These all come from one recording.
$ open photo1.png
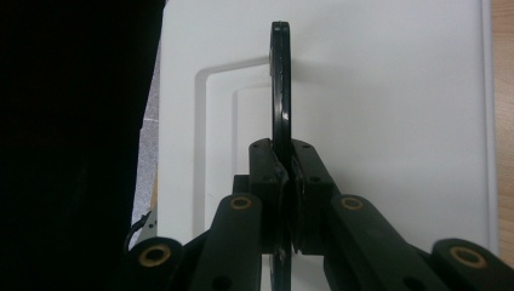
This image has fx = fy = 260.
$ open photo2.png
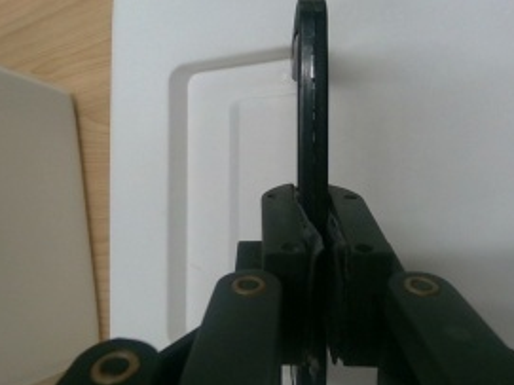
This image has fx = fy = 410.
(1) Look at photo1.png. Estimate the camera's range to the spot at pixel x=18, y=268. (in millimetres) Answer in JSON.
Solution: {"result_mm": 907}
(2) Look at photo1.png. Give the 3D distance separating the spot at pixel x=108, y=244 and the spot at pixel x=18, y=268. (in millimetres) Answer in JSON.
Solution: {"result_mm": 309}
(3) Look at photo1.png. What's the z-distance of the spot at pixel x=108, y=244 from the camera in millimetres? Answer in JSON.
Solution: {"result_mm": 1172}
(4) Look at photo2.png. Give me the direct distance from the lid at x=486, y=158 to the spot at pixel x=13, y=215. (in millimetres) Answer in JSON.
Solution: {"result_mm": 274}
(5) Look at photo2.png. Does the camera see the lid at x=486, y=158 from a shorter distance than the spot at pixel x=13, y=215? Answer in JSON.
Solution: {"result": true}
